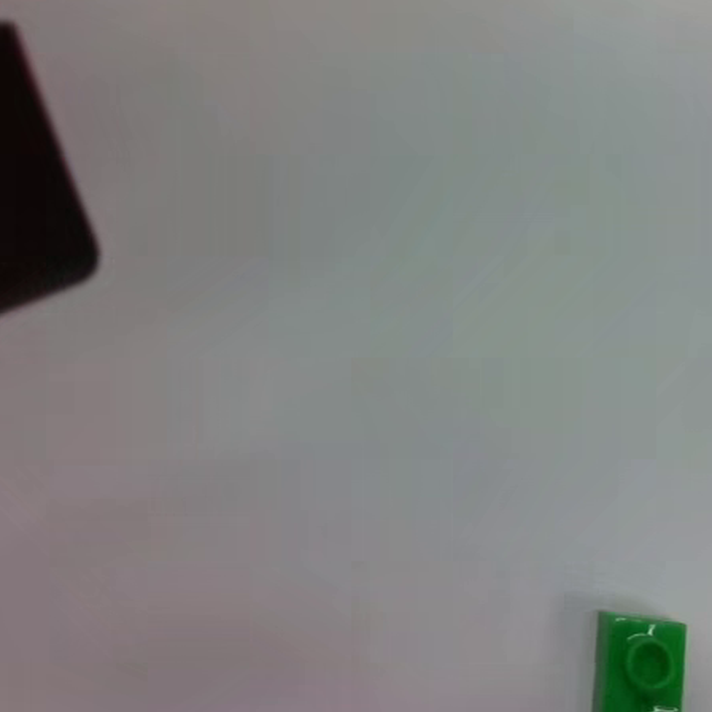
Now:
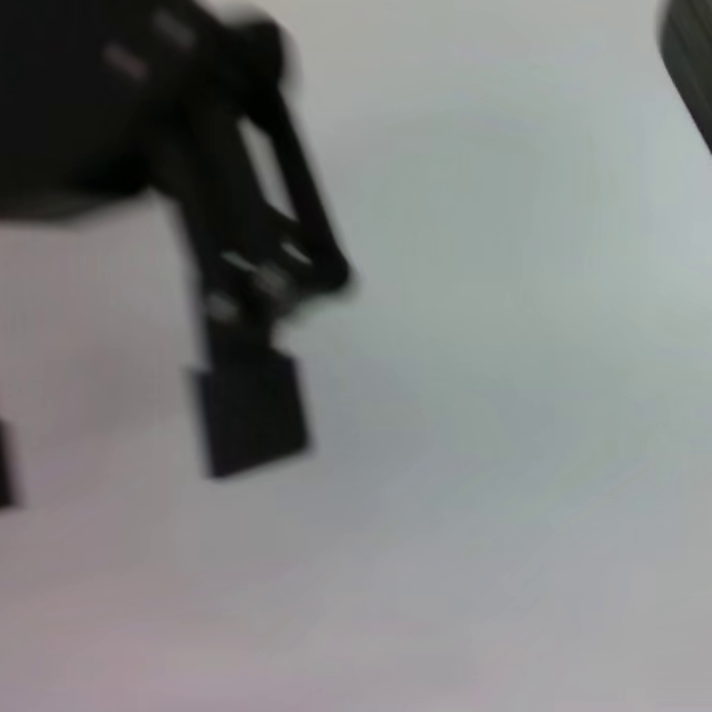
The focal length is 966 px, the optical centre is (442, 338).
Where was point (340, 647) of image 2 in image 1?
[271, 397]
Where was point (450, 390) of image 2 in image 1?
[370, 39]
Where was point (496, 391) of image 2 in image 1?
[435, 35]
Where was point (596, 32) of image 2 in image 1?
out of view
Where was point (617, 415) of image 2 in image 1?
[603, 50]
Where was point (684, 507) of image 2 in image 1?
[702, 161]
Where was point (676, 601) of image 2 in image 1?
[704, 281]
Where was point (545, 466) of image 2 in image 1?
[515, 129]
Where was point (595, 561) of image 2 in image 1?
[595, 245]
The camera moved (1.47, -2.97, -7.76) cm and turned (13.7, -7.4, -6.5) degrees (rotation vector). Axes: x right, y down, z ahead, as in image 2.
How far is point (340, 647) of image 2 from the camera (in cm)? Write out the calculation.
Match in image 1: (271, 397)
Lens distortion: small
Without the rotation = (271, 397) rotated by (-13.7, 7.4, 6.5) degrees = (374, 620)
Parallax in x = 374 − 340 = 34 px
Pixels from centre = 374 − 442 = -68 px
Depth = (focal length × move right − pixels from centre × move ahead) / parallax = (966 × 1.47 − (-68) × (-7.76)) / 34 = (1420.02 − 527.68) / 34 = 892.34 / 34 = 26.2 cm
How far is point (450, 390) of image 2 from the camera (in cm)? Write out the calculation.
Match in image 1: (370, 39)
Lens distortion: small
Without the rotation = (370, 39) rotated by (-13.7, 7.4, 6.5) degrees = (516, 280)
Parallax in y = 280 − 390 = -110 px
Pixels from centre = 280 − 338 = -58 px
Depth = (focal length × move down − pixels from centre × move ahead) / parallax = (966 × (-2.97) − (-58) × (-7.76)) / (-110) = (-2869.02 − 450.08) / (-110) = -3319.1 / (-110) = 30.2 cm
